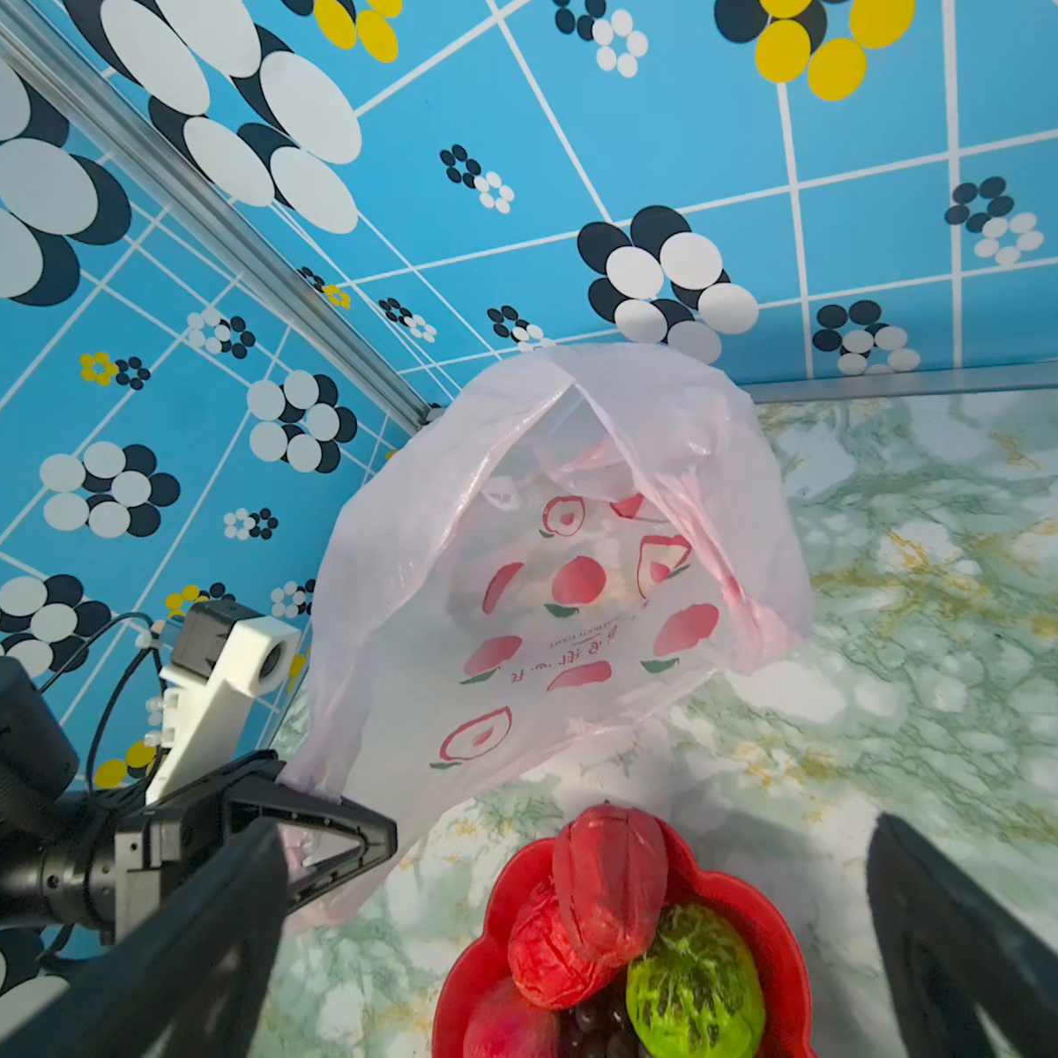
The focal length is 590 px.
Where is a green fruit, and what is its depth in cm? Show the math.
Position in the image: (694, 986)
Edge pixels: (627, 981), (759, 981)
Size in the image = 759 − 627 = 132 px
Real size ≈ 7.0 cm
Depth = focal length × real size / size in the image = 590 × 7.0 / 132 = 31.3 cm
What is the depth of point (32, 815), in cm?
25.7
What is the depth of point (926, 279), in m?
0.451
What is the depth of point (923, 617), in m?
0.402
